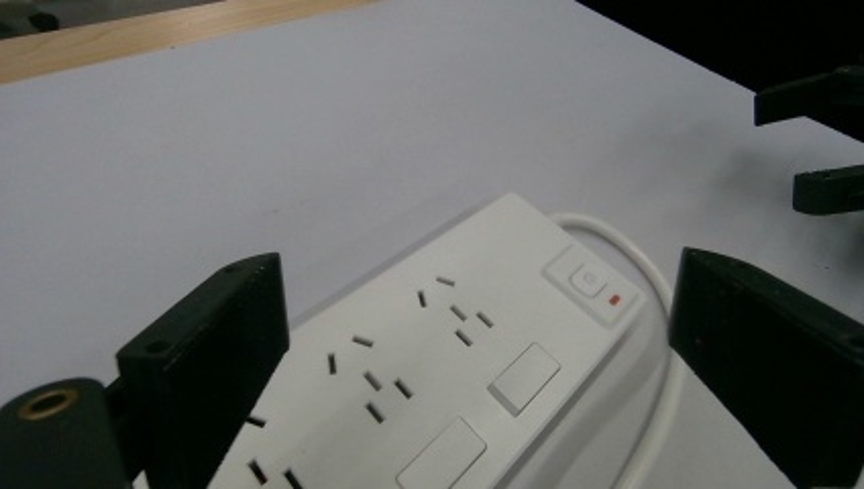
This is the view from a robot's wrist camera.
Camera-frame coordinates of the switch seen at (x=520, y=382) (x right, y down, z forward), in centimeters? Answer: (3.2, 5.0, 16.2)
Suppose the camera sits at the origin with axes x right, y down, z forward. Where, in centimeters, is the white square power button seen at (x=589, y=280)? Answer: (7.0, 1.6, 19.7)
